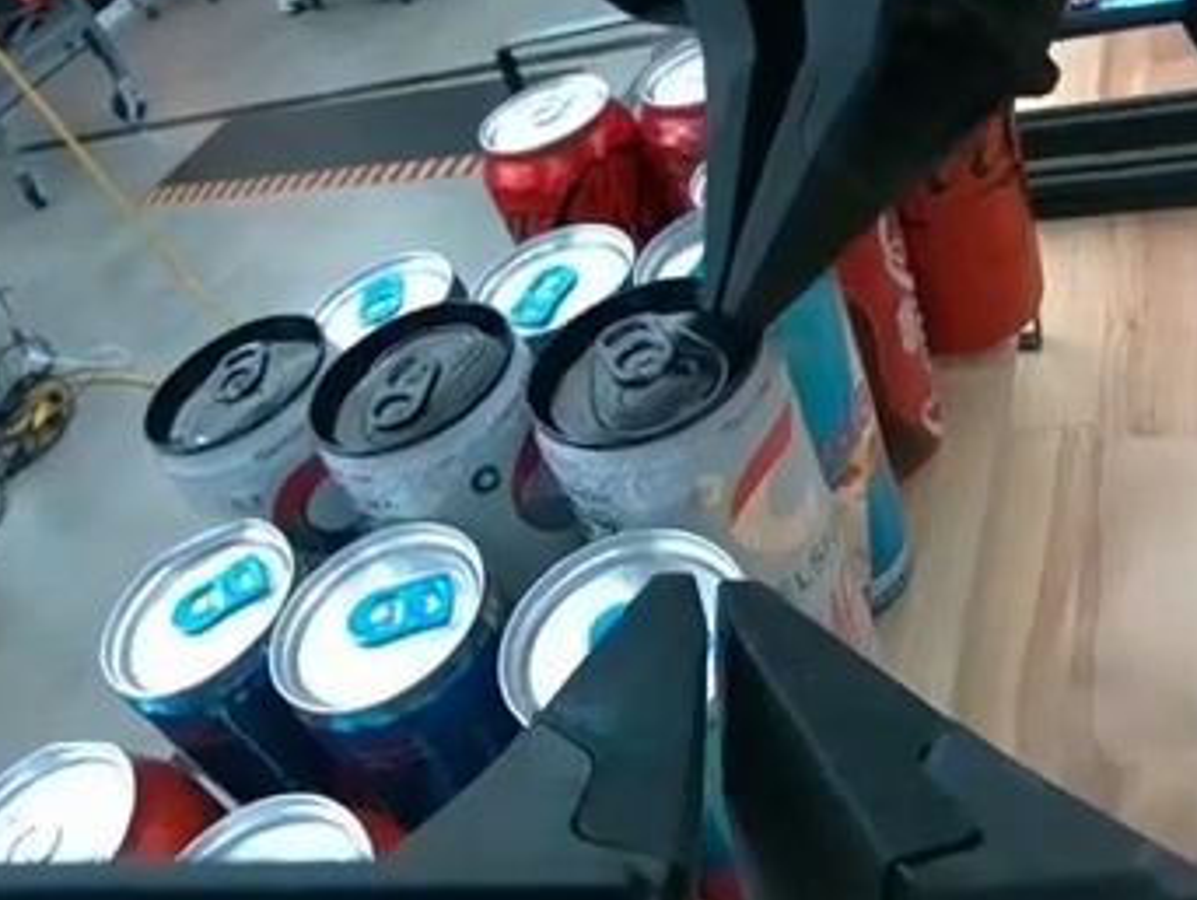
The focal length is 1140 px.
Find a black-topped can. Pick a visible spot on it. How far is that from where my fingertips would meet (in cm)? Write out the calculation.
Where the fingertips would meet: pixel (710, 626), depth: about 11.0 cm
Black-topped can: pixel (421, 418), depth: about 26.1 cm
Ahead = object depth - fingertip depth = 26.1 - 11.0 = 15.1 cm
Right of the fingertips: about -5.2 cm
Down from the fingertips: about -2.1 cm
Distance = sqrt(ahead^2 + right^2 + down^2) = sqrt(15.1^2 + (-5.2)^2 + (-2.1)^2) = 16.1 cm
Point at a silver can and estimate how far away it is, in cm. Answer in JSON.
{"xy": [372, 292], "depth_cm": 35.7}
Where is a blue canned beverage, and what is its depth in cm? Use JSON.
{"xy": [201, 604], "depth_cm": 27.0}
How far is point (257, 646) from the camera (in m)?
0.254
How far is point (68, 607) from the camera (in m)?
2.102
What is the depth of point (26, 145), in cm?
430.7
